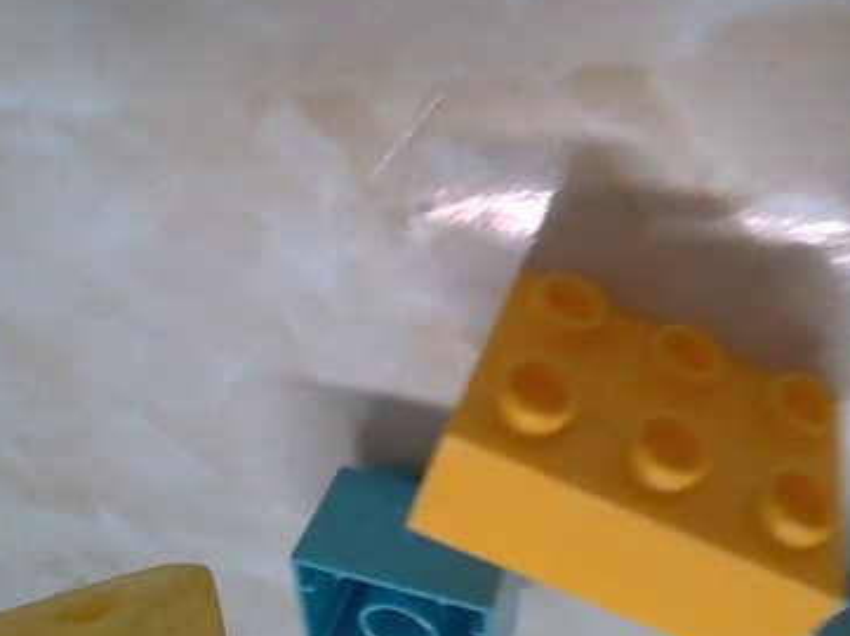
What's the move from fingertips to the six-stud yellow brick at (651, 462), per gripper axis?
Shift 1.1 centimeters to the right, 0.8 centimeters up and 1.4 centimeters forward.
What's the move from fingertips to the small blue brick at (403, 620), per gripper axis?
Shift 2.3 centimeters to the left, 4.4 centimeters down and 4.0 centimeters forward.
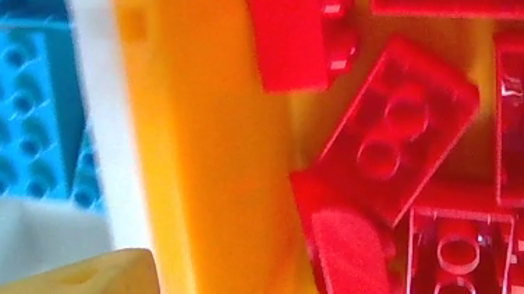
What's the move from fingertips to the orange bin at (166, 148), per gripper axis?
Shift 3.9 centimeters to the left, 0.6 centimeters up and 3.0 centimeters forward.
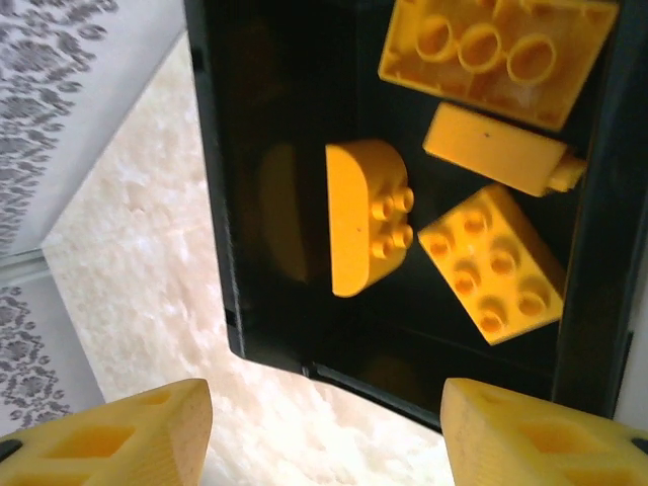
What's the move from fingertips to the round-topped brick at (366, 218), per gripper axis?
Shift 1.6 centimeters to the right, 1.5 centimeters up and 7.5 centimeters forward.
